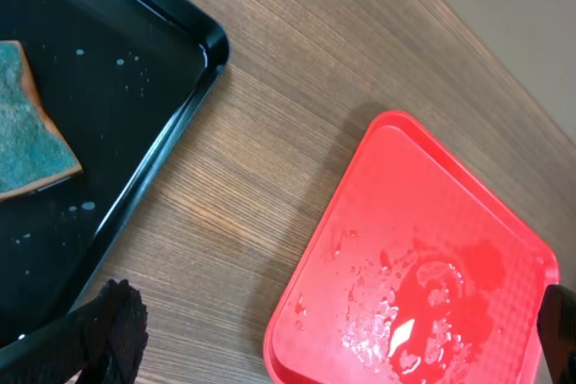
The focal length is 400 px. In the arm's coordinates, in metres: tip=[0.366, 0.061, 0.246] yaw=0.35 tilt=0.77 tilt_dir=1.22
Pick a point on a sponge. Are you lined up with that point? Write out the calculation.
Sponge: at (20, 155)
Where the gripper would land if lowered straight down: (164, 236)
Gap right in the image: about -0.092 m
Gap up in the image: about 0.054 m
Image right, in the arm's axes = (cos(yaw), sin(yaw)) = (cos(0.35), sin(0.35)) = (0.939, 0.343)
Image up, in the arm's axes = (-sin(yaw), cos(yaw)) = (-0.343, 0.939)
Move = gap right * image right + gap up * image up = -0.092 * (0.939, 0.343) + 0.054 * (-0.343, 0.939) = (-0.105, 0.019) m
Target = tip + move = (0.366, 0.061) + (-0.105, 0.019) = (0.261, 0.080) m
Distance to move = sqrt((-0.105)^2 + 0.019^2) = 0.107 m
Lined up (within 0.02 m)? 0.107 >= 0.02, so no
